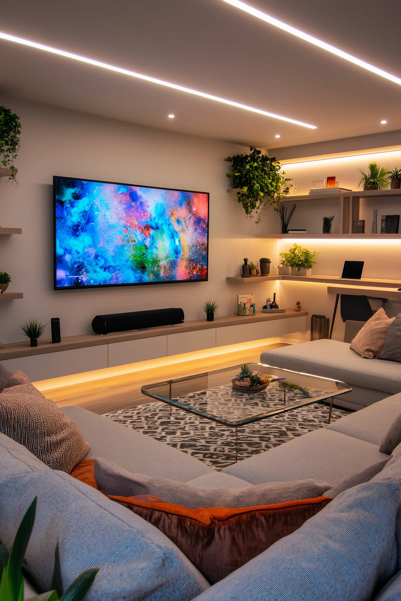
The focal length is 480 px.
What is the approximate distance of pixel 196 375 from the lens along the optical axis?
358 centimetres

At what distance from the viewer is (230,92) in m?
3.88

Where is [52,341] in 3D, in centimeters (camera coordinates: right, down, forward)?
(-130, 36, 426)

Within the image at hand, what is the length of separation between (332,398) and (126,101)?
2928mm

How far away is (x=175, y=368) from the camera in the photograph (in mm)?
5281

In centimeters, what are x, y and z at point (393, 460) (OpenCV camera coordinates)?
(58, 48, 145)

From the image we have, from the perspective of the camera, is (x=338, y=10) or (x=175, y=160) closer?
(x=338, y=10)

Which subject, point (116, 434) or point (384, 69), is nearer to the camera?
point (116, 434)

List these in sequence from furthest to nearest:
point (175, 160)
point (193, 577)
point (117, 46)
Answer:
1. point (175, 160)
2. point (117, 46)
3. point (193, 577)

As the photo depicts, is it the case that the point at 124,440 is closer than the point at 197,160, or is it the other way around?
the point at 124,440

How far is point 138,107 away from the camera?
429cm

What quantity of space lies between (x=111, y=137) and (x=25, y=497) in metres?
4.30

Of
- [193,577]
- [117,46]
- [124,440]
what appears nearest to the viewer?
[193,577]

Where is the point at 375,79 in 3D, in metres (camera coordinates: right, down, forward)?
(1.28, -1.62, 3.55)

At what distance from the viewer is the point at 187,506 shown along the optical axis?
1.21 metres

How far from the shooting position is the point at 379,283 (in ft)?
17.7

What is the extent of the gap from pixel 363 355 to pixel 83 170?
120 inches

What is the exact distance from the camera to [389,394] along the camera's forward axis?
3.47 metres

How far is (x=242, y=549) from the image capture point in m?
1.03

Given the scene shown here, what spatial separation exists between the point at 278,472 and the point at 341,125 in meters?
4.01

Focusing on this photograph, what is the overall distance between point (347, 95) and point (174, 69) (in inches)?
58.3

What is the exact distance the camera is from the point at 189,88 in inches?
149

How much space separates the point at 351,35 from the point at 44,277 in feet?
10.2
